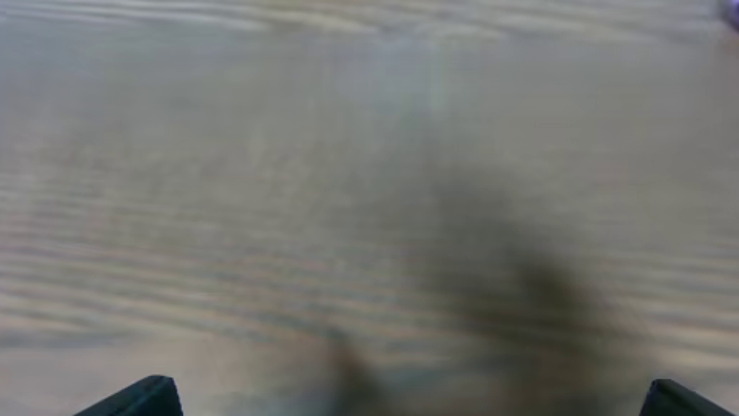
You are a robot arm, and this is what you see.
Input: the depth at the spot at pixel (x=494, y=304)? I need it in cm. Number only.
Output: 19.0
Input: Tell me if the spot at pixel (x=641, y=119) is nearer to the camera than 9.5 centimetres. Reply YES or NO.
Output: NO
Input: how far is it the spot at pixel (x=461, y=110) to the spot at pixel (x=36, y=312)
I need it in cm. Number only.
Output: 20.2
